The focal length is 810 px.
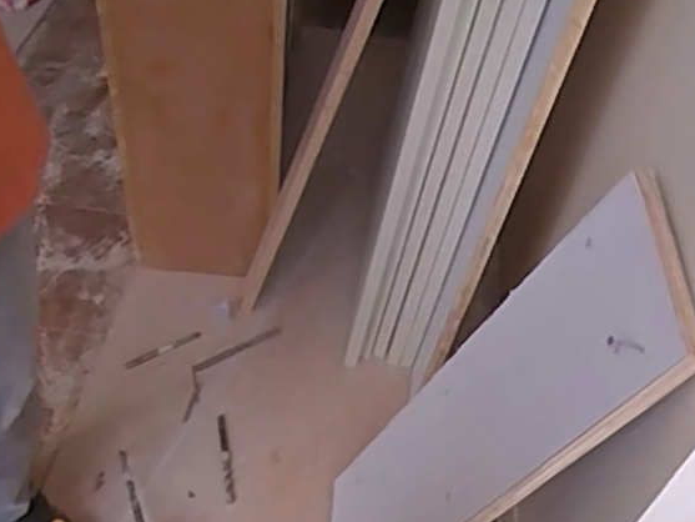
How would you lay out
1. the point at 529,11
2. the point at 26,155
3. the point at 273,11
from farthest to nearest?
the point at 273,11
the point at 529,11
the point at 26,155

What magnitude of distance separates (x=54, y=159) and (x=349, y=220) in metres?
0.581

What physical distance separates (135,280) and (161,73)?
382 mm

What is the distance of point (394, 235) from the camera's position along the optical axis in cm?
109.0

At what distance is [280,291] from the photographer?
4.432 ft

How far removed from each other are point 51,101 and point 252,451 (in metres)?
0.908

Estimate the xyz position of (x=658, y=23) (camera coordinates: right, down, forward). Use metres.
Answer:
(0.323, -0.248, 0.864)

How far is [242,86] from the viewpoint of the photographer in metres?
1.129

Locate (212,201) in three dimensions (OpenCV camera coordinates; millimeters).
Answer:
(-215, -93, 1271)

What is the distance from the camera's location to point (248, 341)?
1.284 metres

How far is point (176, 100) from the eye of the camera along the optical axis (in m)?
1.148

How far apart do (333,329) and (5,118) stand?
2.862ft

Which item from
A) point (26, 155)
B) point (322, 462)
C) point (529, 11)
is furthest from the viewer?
point (322, 462)

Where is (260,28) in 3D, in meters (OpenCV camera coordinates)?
(-0.115, -0.302, 1.052)

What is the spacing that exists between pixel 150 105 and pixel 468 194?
0.475m

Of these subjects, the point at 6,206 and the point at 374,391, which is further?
the point at 374,391

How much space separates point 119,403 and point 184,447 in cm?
14.4

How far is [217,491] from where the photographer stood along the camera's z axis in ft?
3.658

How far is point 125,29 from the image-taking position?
105.7 centimetres

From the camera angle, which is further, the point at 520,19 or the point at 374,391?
the point at 374,391

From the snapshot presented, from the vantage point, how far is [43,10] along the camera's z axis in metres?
1.759

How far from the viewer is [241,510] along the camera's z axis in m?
1.104
